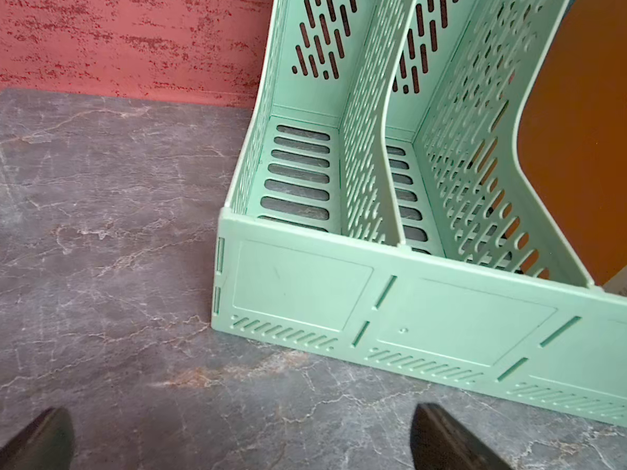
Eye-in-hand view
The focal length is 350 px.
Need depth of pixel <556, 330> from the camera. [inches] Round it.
Maybe 7 inches.
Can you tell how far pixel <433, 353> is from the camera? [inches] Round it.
It's 8 inches away.
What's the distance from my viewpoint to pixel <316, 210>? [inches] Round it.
That's 12 inches.
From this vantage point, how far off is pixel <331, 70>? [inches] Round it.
Close to 14 inches.
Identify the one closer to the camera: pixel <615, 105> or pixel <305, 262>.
Pixel <305, 262>, I think.
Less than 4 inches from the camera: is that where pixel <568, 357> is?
Nope
